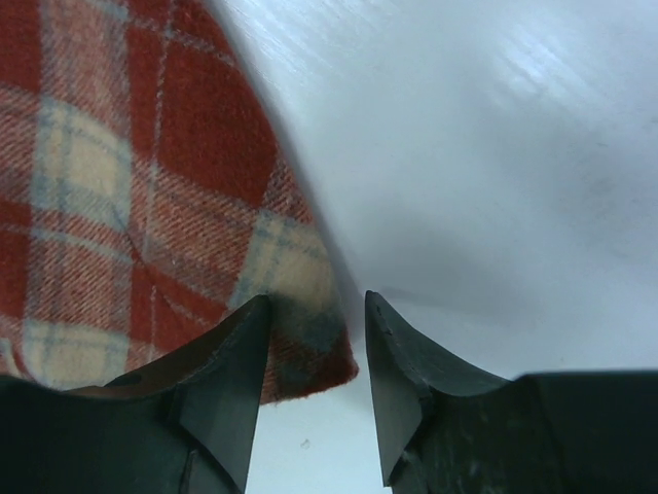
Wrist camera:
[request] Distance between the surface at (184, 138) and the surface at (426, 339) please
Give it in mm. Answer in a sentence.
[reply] In the real scene, the surface at (184, 138) and the surface at (426, 339) are separated by 100 millimeters, point to point.
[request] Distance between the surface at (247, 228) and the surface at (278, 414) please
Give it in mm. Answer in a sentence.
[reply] In the real scene, the surface at (247, 228) and the surface at (278, 414) are separated by 103 millimeters, point to point.
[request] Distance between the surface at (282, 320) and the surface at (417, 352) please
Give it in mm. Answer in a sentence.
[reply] In the real scene, the surface at (282, 320) and the surface at (417, 352) are separated by 74 millimeters, point to point.
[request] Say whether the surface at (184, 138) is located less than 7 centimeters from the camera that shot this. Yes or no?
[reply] No
